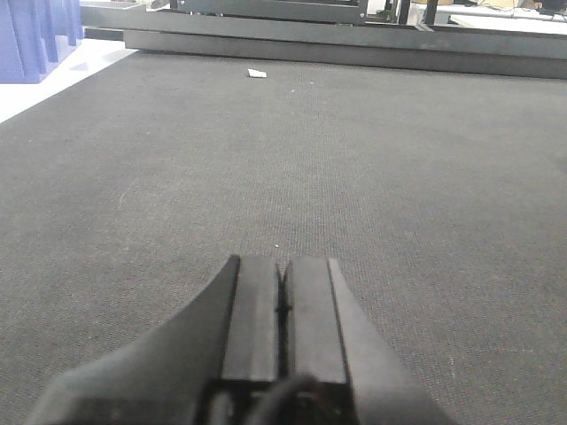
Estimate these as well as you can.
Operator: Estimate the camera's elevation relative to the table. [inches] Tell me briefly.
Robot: It's 7.8 in up.
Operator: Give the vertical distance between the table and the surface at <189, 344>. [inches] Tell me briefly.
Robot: Its height is 5.3 in.
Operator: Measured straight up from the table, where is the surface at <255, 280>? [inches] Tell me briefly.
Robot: Its height is 5.1 in.
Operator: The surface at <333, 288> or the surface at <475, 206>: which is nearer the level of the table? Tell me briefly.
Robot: The surface at <475, 206> is lower.
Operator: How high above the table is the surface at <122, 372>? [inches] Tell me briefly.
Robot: Its height is 5.5 in.
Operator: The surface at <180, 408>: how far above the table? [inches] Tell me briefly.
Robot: Its height is 5.7 in.
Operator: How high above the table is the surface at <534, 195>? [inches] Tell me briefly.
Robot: Its height is 0.0 in.
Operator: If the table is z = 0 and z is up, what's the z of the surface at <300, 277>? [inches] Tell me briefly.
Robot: Its height is 5.2 in.
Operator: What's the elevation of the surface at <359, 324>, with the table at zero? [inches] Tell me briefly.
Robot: Its height is 5.2 in.
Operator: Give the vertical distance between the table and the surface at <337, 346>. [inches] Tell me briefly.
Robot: It's 5.3 in up.
